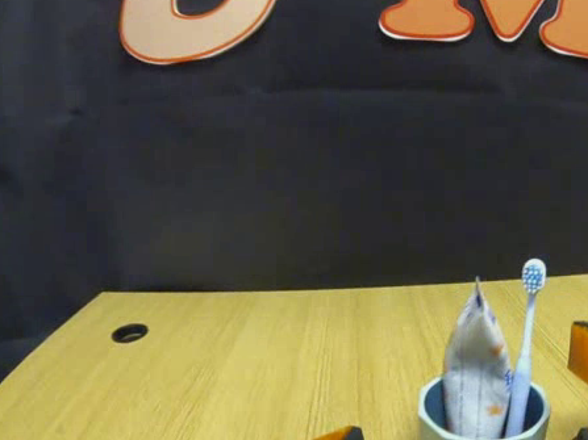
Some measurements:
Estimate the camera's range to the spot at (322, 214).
I'd say 0.611 meters.
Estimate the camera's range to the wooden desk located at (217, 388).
I'd say 0.418 meters.
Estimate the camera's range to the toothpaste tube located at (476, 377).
I'd say 0.206 meters.
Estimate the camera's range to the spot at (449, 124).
I'd say 0.533 meters.
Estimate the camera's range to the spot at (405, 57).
I'd say 0.518 meters.
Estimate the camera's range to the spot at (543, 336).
I'd say 0.422 meters.
